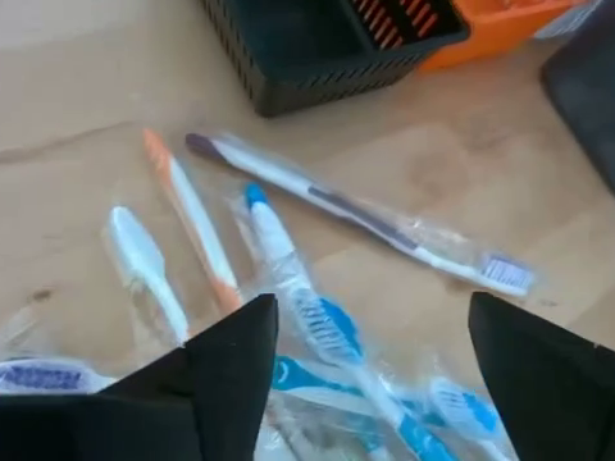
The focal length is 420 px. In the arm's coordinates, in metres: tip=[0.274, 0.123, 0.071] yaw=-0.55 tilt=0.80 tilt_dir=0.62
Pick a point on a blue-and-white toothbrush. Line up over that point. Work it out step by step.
Blue-and-white toothbrush: at (324, 322)
Where the gripper would land: (298, 337)
Gap right in the image ≈ 0.009 m
Gap up in the image ≈ 0.006 m
Image right, in the arm's axes = (cos(yaw), sin(yaw)) = (cos(-0.55), sin(-0.55)) = (0.853, -0.523)
Image up, in the arm's axes = (-sin(yaw), cos(yaw)) = (0.523, 0.853)
Move = gap right * image right + gap up * image up = 0.009 * (0.853, -0.523) + 0.006 * (0.523, 0.853) = (0.011, 0.000) m
Target = tip + move = (0.274, 0.123) + (0.011, 0.000) = (0.285, 0.123) m
Distance to move = sqrt(0.011^2 + 0.000^2) = 0.011 m
Lined up to begin with (within 0.02 m)? 0.011 < 0.02, so yes
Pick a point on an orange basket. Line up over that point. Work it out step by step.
Orange basket: at (504, 19)
Where the gripper would land: (298, 337)
Gap right in the image ≈ 0.090 m
Gap up in the image ≈ 0.159 m
Image right, in the arm's axes = (cos(yaw), sin(yaw)) = (cos(-0.55), sin(-0.55)) = (0.853, -0.523)
Image up, in the arm's axes = (-sin(yaw), cos(yaw)) = (0.523, 0.853)
Move = gap right * image right + gap up * image up = 0.090 * (0.853, -0.523) + 0.159 * (0.523, 0.853) = (0.160, 0.089) m
Target = tip + move = (0.274, 0.123) + (0.160, 0.089) = (0.434, 0.212) m
Distance to move = sqrt(0.160^2 + 0.089^2) = 0.183 m
Lined up to begin with (within 0.02 m)? 0.183 >= 0.02, so no
